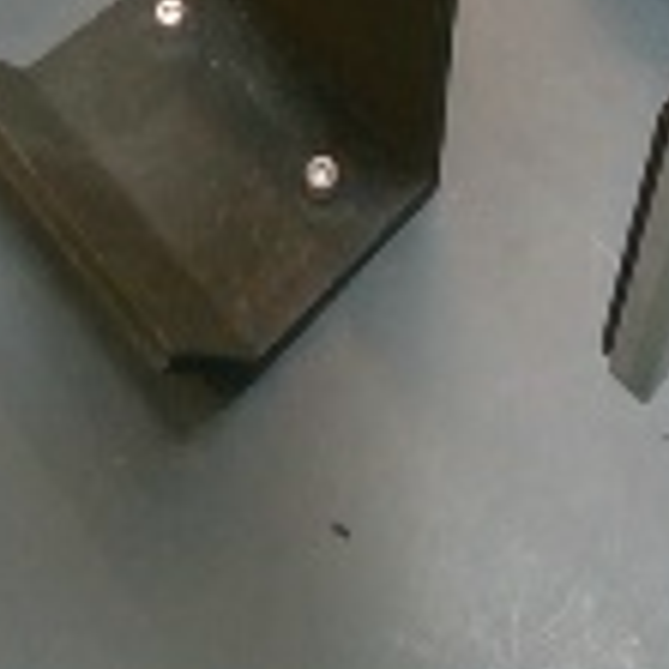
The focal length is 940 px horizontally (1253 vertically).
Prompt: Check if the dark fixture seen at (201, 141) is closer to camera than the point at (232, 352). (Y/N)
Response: N

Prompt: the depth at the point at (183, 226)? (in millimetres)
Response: 286 mm

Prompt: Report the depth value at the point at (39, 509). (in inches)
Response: 10.1 in

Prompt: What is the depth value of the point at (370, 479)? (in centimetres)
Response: 25.8 cm

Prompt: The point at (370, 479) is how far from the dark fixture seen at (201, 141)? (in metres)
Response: 0.101 m

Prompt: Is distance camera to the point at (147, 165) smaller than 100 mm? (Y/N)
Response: N

